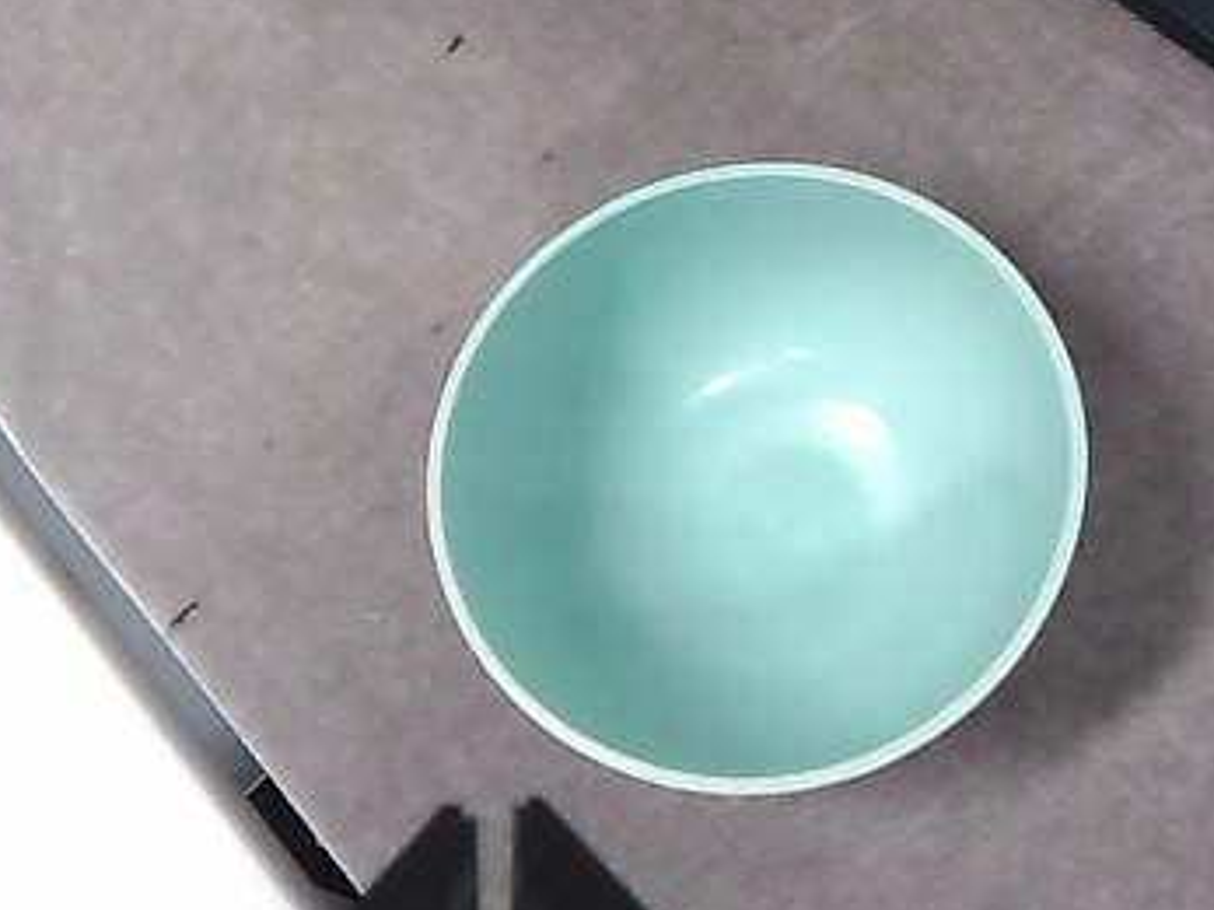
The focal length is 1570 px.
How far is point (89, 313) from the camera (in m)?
0.410
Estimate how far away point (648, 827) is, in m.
0.331
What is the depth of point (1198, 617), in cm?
30.9
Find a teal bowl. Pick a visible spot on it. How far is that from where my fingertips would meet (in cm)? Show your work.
Where the fingertips would meet: pixel (499, 857), depth ≈ 12.3 cm
Teal bowl: pixel (757, 463), depth ≈ 33.9 cm
Forward = object depth - fingertip depth = 33.9 - 12.3 = 21.6 cm
Right of the fingertips ≈ 5.7 cm
Down from the fingertips ≈ -3.3 cm
Total distance = √(forward² + right² + down²) = √(21.6² + 5.7² + (-3.3)²) = 22.6 cm
